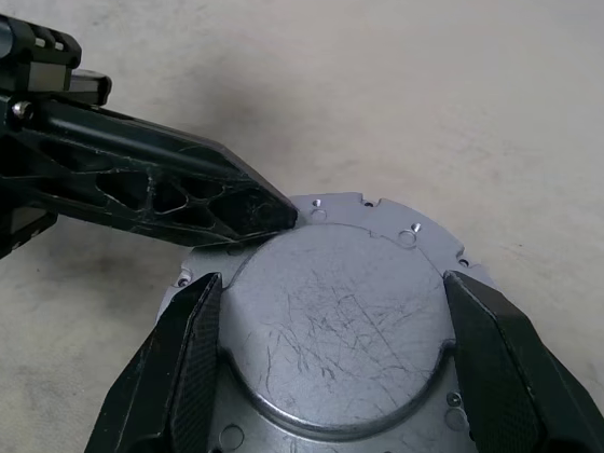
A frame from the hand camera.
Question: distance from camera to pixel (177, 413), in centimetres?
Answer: roughly 6.4 cm

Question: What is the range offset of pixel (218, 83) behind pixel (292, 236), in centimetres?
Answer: roughly 9.7 cm

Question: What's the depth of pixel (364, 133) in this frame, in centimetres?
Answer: roughly 18.5 cm

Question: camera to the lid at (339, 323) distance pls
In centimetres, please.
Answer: roughly 9.7 cm

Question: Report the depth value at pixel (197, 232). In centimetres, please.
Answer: roughly 10.9 cm

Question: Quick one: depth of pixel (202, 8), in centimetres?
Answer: roughly 24.9 cm

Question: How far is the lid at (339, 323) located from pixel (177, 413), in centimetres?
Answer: roughly 4.3 cm

